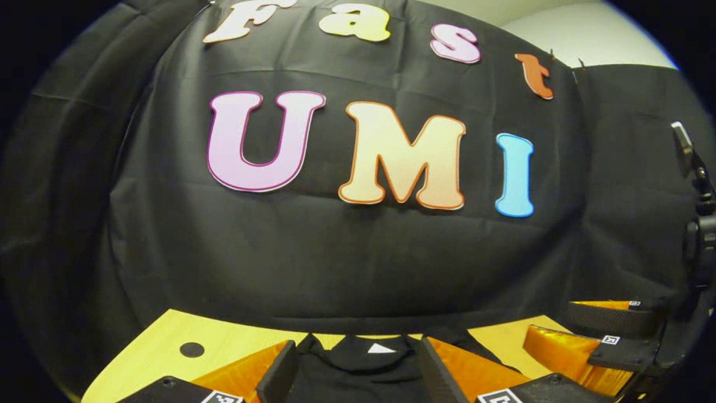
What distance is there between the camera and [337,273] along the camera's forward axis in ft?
1.873

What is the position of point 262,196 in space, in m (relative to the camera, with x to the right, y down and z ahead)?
(-0.221, -0.016, 0.540)

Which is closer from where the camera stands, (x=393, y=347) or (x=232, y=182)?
(x=393, y=347)

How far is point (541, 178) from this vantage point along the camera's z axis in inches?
24.47

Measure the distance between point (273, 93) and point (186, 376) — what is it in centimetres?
71.1

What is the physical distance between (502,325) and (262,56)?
42.18 inches

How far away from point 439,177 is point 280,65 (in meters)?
0.543

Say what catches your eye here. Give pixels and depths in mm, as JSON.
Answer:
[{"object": "small white tag", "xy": [379, 348], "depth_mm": 411}, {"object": "garment", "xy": [361, 398], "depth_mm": 244}, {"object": "table", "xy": [174, 343], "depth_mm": 305}]

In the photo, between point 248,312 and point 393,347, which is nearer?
point 393,347

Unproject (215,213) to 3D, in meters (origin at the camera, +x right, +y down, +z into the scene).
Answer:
(-0.349, 0.027, 0.532)

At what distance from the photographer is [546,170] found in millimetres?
624

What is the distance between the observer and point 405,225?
0.580 meters

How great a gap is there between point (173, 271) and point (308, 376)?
1.682 feet

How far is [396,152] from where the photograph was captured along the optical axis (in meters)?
0.573

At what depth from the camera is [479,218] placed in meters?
0.601

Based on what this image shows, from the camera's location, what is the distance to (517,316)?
25.68 inches

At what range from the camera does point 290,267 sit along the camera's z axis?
55.5 cm
